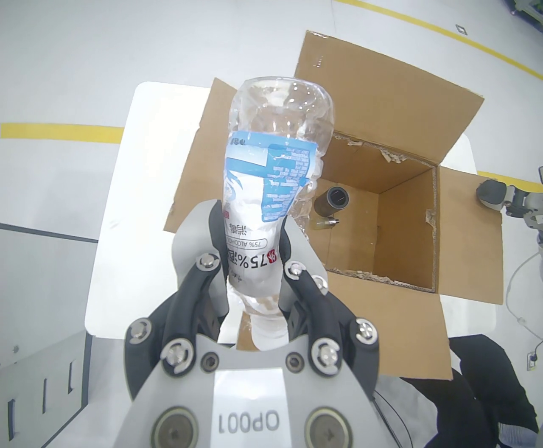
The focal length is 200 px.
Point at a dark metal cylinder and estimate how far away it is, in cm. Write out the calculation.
Pixel: (334, 200)
Edges: (314, 210), (347, 192)
Apparent span = √((347 − 314)² + (210 − 192)²) = 38 px
Physical span ≈ 8.0 cm
Depth = focal length × physical span ÷ apparent span = 200 × 8.0 ÷ 38 = 42.1 cm
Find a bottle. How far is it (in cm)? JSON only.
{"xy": [268, 186], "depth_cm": 9.3}
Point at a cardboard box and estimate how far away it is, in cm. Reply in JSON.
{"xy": [415, 226], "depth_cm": 37.4}
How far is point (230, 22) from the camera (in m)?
1.341
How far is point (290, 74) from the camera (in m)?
1.317
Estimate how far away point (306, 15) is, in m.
1.449
